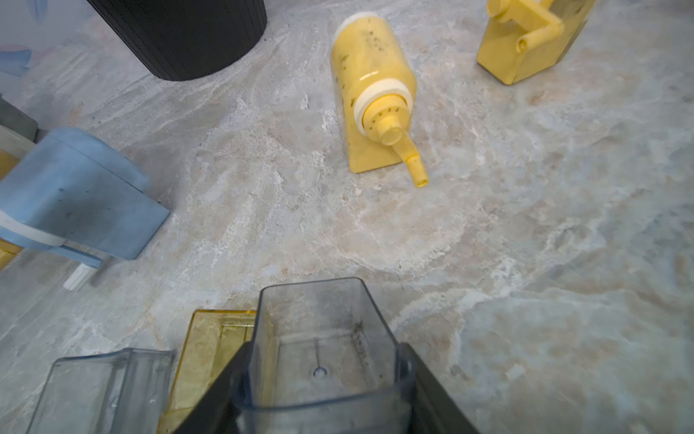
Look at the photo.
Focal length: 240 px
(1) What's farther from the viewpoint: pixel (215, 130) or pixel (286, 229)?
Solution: Pixel (215, 130), I'd say.
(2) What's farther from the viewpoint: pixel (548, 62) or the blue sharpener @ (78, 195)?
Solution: Pixel (548, 62), I'd say.
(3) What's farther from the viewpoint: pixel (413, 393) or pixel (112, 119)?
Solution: Pixel (112, 119), I'd say.
